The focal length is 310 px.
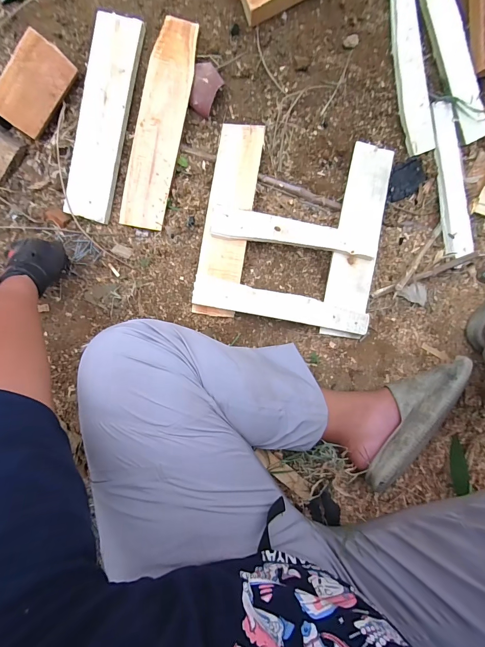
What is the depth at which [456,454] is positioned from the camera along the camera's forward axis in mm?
558

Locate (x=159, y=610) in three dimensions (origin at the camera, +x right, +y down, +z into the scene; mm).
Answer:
(-56, 192, 205)

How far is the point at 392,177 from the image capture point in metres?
0.642

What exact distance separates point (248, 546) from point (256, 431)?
14.5 cm

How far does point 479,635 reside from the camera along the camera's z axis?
0.276 metres

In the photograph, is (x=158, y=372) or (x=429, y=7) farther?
(x=429, y=7)

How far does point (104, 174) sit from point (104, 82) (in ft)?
0.583

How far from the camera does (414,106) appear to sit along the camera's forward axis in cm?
63.1

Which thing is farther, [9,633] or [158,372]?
[158,372]

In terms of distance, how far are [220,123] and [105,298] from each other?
1.435ft

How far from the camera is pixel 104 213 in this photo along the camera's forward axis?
643 millimetres

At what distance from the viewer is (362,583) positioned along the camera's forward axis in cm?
36.8

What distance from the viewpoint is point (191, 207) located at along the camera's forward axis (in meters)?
0.654

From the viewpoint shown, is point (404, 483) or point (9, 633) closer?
point (9, 633)

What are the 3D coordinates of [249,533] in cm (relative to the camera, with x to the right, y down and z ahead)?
(0.9, 27.0, 39.5)

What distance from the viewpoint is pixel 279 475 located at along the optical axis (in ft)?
1.809

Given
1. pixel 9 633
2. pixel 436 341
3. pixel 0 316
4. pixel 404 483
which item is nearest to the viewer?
pixel 9 633

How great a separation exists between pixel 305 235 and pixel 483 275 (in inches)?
11.81

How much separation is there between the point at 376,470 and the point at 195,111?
29.35 inches

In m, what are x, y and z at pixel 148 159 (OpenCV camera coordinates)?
(-0.190, -0.333, 0.622)

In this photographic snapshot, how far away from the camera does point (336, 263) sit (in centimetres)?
62.5

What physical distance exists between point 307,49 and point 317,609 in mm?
871

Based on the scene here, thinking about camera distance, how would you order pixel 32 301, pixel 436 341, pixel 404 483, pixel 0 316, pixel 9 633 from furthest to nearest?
pixel 436 341, pixel 404 483, pixel 32 301, pixel 0 316, pixel 9 633
